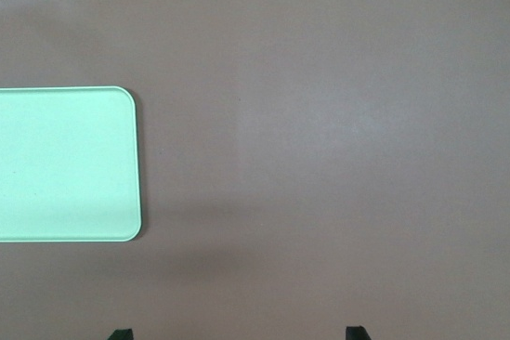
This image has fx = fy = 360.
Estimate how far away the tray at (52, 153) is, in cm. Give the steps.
True size ≈ 26.7 cm
Edges: (51, 89), (53, 241)
Apparent size = √((53 - 51)² + (241 - 89)²) = 152 px
Distance = focal length × true size / apparent size = 360 × 26.7 / 152 = 63.2 cm
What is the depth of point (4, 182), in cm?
63.0
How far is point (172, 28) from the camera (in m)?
0.592
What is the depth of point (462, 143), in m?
0.604
